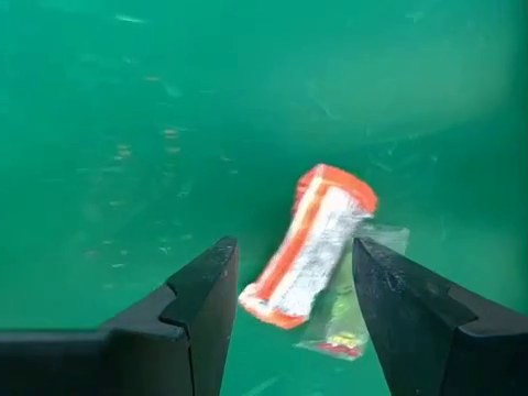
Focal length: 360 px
Operator: Is the orange-and-silver candy at pixel [308, 244] still farther away than 4 inches along the line the tool tip is pointing?
Robot: no
Operator: Is the gripper lined up with the orange-and-silver candy at pixel [308, 244] to within 0.5 inches?
Robot: no
